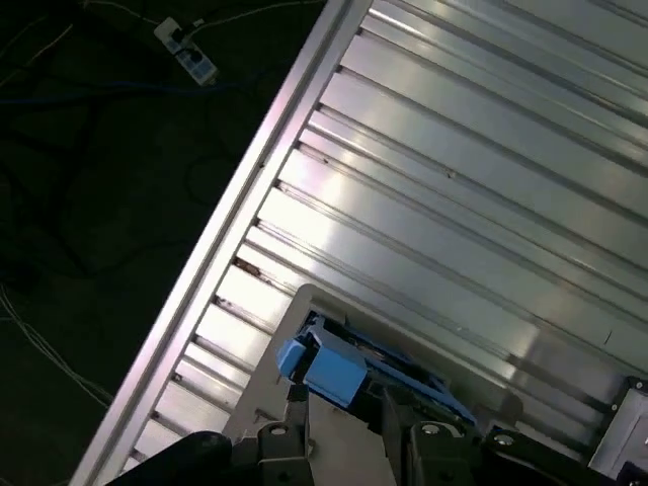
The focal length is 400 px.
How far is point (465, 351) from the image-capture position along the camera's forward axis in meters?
0.35

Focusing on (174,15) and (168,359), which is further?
(174,15)

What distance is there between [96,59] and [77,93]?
0.24 meters

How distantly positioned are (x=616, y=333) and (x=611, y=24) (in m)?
0.27

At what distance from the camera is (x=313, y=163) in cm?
36.8

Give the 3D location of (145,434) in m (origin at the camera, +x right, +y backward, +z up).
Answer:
(-0.163, -0.366, -0.171)

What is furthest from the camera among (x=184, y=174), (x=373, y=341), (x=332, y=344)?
(x=184, y=174)

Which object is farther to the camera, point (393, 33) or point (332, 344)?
point (393, 33)

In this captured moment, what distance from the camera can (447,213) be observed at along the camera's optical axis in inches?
14.11

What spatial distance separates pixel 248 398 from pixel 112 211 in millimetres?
1092

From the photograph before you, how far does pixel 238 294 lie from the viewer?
0.37m

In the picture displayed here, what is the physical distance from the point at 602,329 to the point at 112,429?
44.7 centimetres

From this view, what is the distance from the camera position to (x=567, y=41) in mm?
356

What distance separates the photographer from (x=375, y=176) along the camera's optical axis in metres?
0.36

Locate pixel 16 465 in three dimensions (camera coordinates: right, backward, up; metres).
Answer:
(-0.962, -1.251, -0.681)

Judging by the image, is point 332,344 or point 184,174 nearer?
point 332,344

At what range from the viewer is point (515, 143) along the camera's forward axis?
35.7 centimetres

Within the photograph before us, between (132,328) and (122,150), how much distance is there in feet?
1.82

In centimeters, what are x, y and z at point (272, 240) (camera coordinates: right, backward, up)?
(-4.5, -36.7, 0.8)

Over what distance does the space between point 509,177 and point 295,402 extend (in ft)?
0.99

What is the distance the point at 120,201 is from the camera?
123.8cm

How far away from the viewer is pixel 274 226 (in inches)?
14.50

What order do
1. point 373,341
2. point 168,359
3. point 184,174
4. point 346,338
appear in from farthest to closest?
point 184,174, point 168,359, point 373,341, point 346,338
